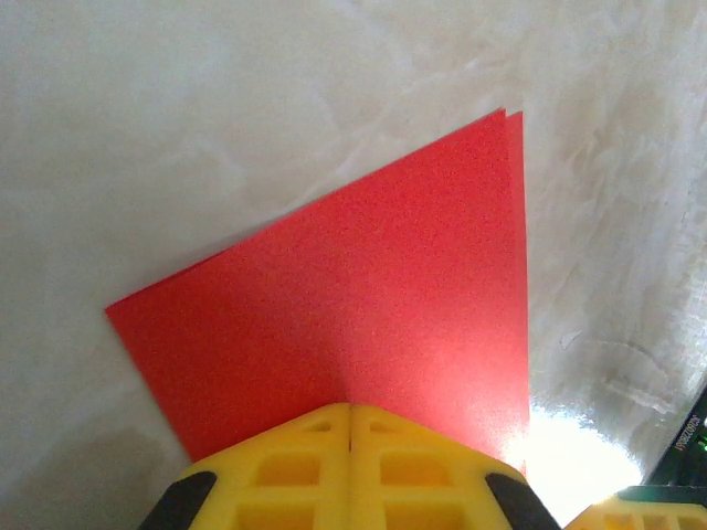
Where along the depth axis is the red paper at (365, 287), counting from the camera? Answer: 8.8cm.
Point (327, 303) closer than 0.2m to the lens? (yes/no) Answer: Yes.
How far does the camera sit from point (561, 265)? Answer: 14.3cm.
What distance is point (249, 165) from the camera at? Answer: 6.7cm.
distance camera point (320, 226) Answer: 7.8cm.
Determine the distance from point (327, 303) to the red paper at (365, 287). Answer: 0.9cm.
